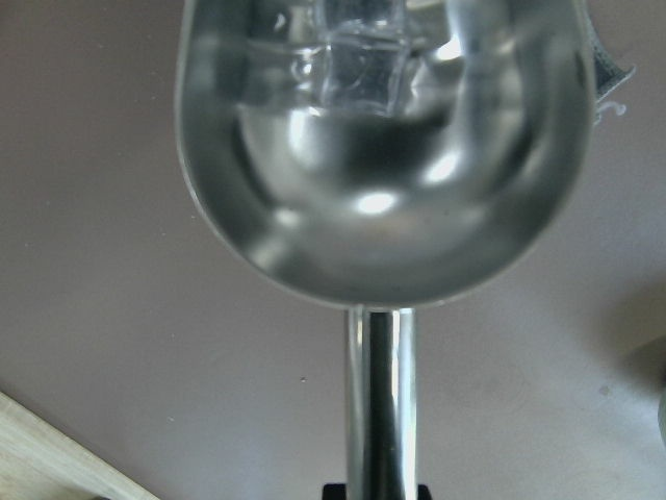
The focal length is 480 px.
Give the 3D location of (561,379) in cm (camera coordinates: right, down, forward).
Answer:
(19.4, 11.2, 41.1)

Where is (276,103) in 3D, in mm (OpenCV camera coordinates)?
(-18, -44, 146)

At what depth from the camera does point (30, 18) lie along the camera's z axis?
254mm

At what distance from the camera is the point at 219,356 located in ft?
1.263

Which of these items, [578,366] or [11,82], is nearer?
[11,82]

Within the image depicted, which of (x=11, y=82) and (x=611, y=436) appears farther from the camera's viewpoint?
(x=611, y=436)

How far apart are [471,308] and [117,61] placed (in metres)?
0.289

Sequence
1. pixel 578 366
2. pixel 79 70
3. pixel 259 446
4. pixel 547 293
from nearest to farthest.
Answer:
pixel 79 70 → pixel 547 293 → pixel 578 366 → pixel 259 446

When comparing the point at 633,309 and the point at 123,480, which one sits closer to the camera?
the point at 633,309

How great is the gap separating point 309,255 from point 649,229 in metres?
0.296

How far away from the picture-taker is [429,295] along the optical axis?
0.144 meters

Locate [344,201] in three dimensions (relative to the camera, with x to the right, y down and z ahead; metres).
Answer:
(0.003, -0.014, 0.147)

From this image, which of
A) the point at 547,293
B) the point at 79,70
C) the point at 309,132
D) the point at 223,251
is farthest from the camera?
the point at 547,293

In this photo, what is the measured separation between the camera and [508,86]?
156mm

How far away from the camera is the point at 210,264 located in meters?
0.339

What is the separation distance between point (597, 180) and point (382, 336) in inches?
10.41

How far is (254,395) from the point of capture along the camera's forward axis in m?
0.409

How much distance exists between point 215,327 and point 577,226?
27.1 cm

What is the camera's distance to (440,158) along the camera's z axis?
0.151 m

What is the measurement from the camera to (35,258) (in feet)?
1.089

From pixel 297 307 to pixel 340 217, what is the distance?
223 mm

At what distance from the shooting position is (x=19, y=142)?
0.947 feet

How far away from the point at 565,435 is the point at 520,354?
125 mm
